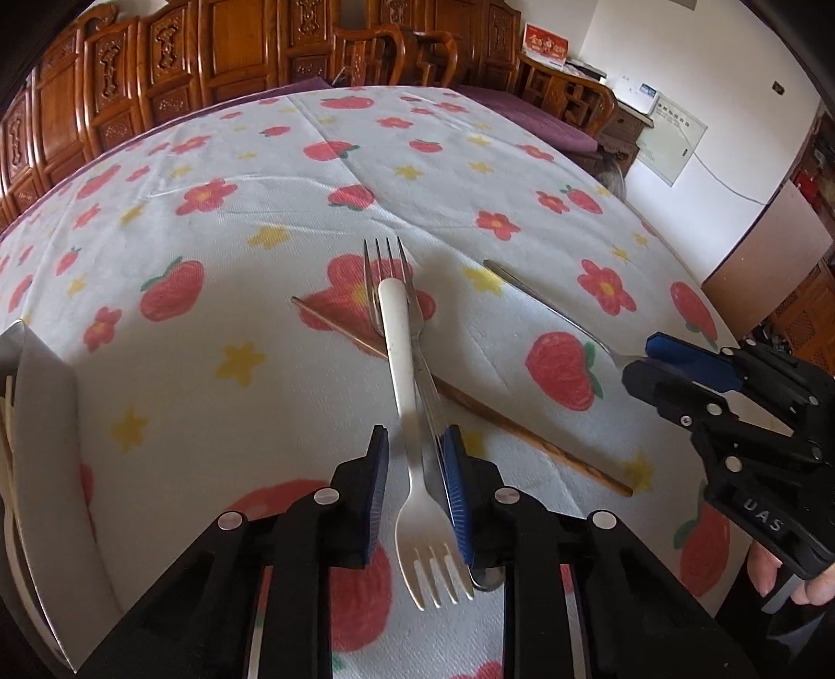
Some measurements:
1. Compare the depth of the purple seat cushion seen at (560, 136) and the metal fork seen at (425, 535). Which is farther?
The purple seat cushion.
